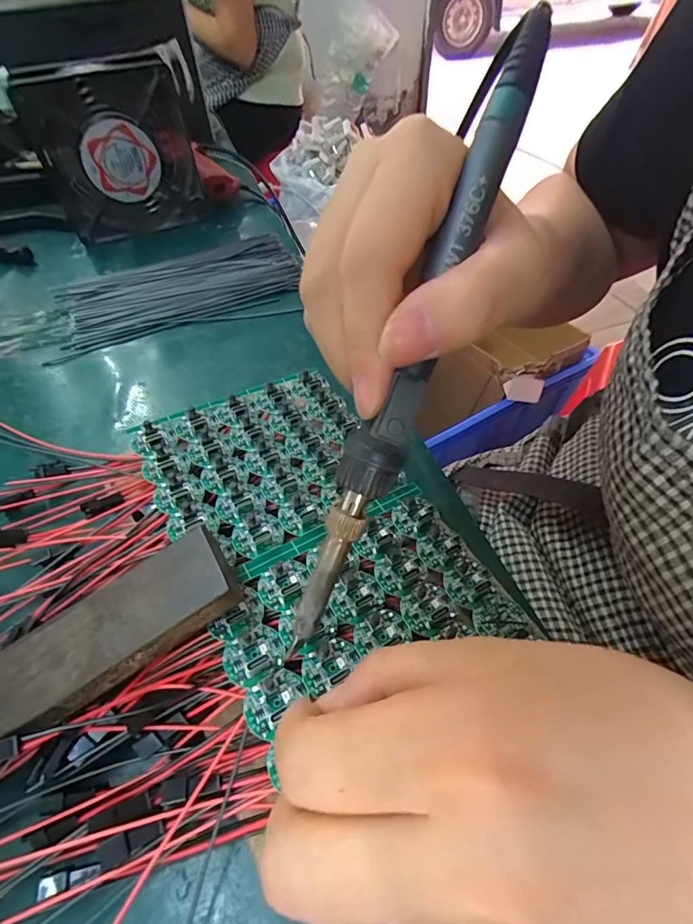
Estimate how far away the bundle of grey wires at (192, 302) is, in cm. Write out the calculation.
Edges: (65, 323), (297, 260)
Real span ≈ 19.4 cm
Apparent span = √((297 − 65)² + (323 − 260)²) = 240 px
Focal length ≈ 450 px
Distance = focal length × real span ÷ apparent span = 450 × 19.4 ÷ 240 = 36.4 cm
